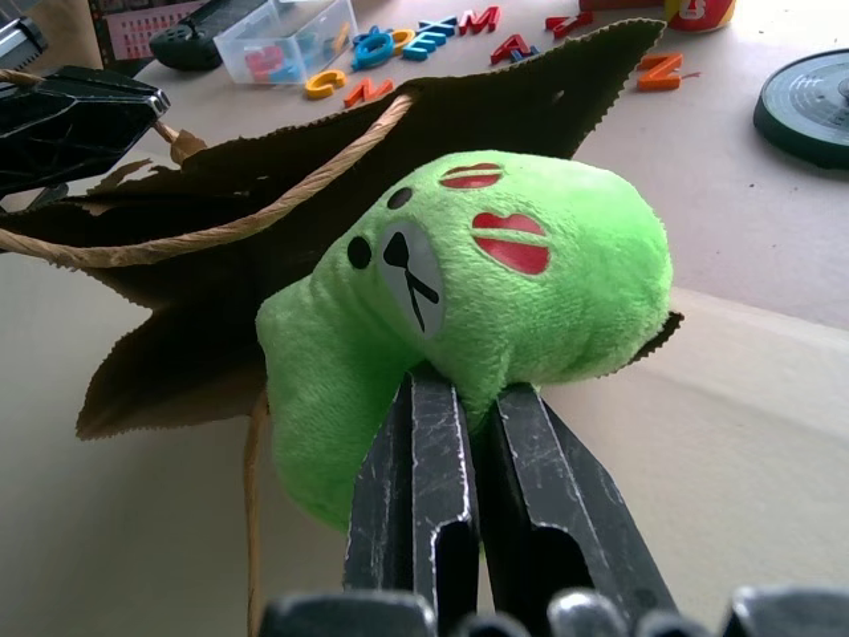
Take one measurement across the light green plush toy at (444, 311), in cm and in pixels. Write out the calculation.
Physical span ≈ 8.9 cm
Endpoints: (271, 412), (640, 198)
Span in the image = √((640 − 271)² + (412 − 198)²) = 427 px
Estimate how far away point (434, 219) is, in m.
0.090
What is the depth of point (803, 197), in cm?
29.2
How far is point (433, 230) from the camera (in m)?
0.089
